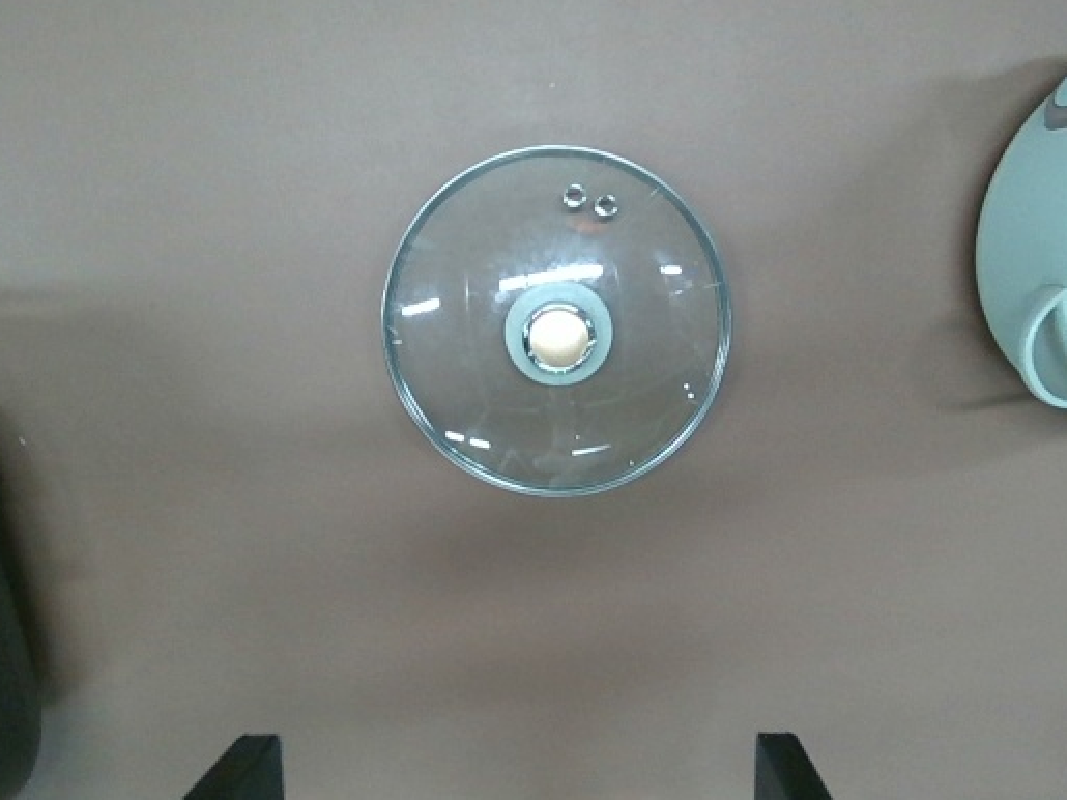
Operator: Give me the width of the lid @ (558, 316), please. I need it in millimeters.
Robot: 239
